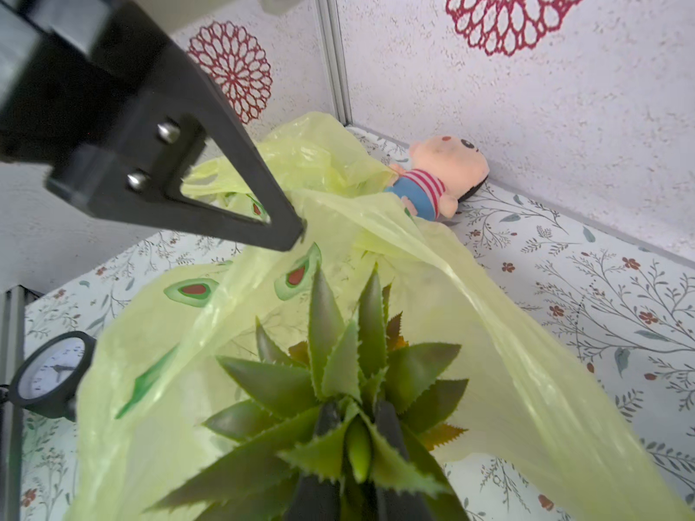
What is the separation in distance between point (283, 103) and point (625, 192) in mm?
653

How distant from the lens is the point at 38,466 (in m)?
0.329

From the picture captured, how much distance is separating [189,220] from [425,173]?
0.363m

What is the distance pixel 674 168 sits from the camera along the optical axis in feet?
1.118

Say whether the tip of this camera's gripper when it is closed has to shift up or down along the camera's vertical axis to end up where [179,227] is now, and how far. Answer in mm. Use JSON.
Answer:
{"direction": "up", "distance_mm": 62}

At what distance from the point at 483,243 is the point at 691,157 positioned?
241 millimetres

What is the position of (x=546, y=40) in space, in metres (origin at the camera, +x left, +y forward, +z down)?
(-0.263, 0.371, -0.271)

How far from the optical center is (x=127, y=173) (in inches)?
4.19

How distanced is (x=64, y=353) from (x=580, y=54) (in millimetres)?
736

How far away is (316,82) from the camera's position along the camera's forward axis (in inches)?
27.42

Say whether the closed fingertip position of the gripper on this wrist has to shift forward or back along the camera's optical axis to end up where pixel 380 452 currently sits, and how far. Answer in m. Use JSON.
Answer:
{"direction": "back", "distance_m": 0.022}

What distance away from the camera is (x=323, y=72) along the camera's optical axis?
695 millimetres

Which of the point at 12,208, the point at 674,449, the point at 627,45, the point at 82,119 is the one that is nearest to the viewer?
the point at 82,119

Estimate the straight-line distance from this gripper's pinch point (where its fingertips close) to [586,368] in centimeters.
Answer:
31.5

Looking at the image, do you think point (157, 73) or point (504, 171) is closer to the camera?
point (157, 73)

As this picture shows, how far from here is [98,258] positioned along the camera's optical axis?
59.7 centimetres

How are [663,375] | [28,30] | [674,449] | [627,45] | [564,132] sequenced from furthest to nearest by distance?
[564,132] > [627,45] > [663,375] > [674,449] > [28,30]

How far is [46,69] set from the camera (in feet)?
0.268

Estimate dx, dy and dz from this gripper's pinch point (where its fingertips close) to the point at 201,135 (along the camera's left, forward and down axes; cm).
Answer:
(6.4, 2.6, -9.7)

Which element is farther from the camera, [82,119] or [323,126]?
[323,126]

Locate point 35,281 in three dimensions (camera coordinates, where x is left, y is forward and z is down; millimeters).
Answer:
(568, 554, 35)

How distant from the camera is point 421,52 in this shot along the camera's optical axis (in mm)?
517

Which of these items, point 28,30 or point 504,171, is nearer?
point 28,30

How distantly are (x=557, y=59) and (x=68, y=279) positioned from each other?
89.1cm

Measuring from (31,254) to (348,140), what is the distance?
58.7cm

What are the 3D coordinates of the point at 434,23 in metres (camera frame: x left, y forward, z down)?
(-0.145, 0.472, -0.367)

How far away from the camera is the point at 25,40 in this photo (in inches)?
3.03
